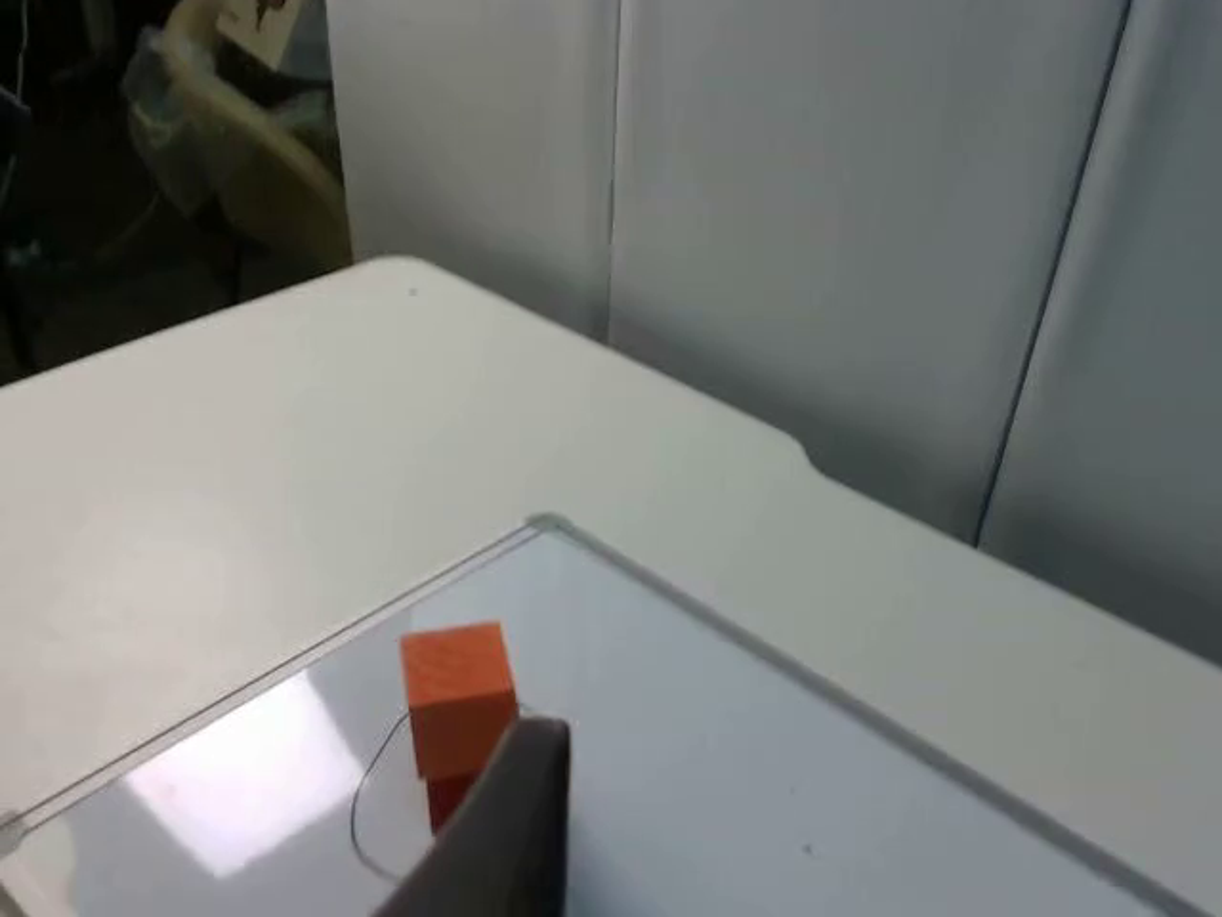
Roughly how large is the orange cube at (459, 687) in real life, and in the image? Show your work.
Actual size ≈ 6.8 cm
Edges: (451, 630), (472, 771)
Apparent size = √((472 - 451)² + (771 - 630)²) = 143 px
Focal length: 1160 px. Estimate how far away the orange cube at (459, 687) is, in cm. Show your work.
Distance from the camera = focal length · actual size / apparent size = 1160 · 6.8 / 143 = 55.2 cm
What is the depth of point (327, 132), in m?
1.963
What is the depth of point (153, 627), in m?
0.704
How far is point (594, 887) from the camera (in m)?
0.565
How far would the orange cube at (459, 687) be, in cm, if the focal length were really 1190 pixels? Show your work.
Distance from the camera = focal length · actual size / apparent size = 1190 · 6.8 / 143 = 56.6 cm
